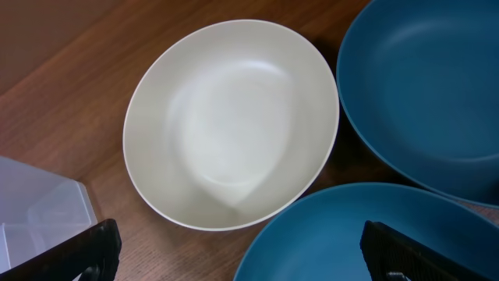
(1) After spinning the image a full circle, would the blue bowl at (418,65) lie right or left of centre?
Solution: right
(2) If the blue bowl at (418,65) slid sideways at a constant speed, which way, left or right, would get it out of the photo sooner?
Solution: right
